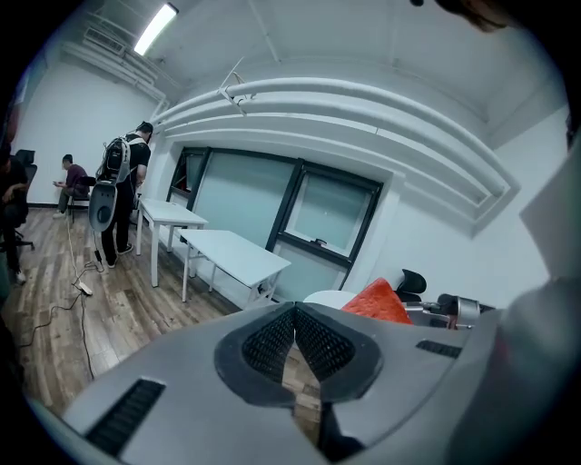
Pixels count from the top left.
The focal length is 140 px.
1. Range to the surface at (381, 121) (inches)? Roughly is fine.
Depth: 28 in.
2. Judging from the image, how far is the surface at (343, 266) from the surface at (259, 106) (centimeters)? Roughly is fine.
They're about 177 cm apart.
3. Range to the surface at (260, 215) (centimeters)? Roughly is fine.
The depth is 168 cm.
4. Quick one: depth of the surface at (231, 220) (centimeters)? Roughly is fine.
182 cm from the camera.
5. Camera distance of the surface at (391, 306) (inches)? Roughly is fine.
Roughly 4 in.
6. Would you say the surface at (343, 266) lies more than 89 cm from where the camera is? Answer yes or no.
Yes
